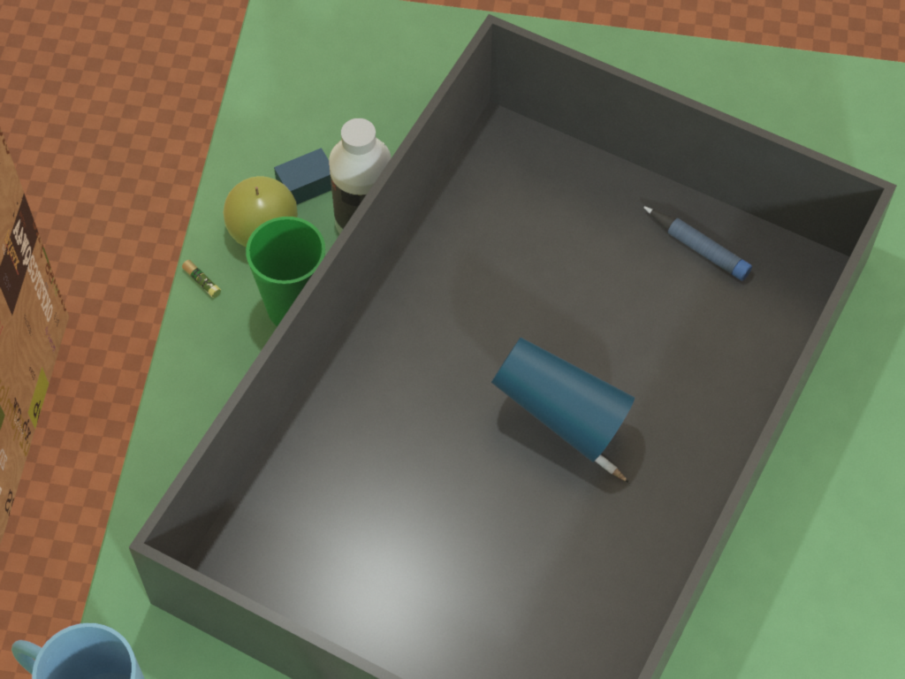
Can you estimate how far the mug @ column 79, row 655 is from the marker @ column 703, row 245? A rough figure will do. 0.7 m
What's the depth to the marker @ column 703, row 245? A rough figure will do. 1.6 m
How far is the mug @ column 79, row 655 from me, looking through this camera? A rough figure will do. 1.4 m
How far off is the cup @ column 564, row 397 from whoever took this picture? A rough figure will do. 1.5 m
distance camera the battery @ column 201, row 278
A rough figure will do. 1.6 m
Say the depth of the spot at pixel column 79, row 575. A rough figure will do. 2.3 m
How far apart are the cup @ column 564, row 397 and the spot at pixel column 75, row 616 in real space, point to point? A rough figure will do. 1.0 m
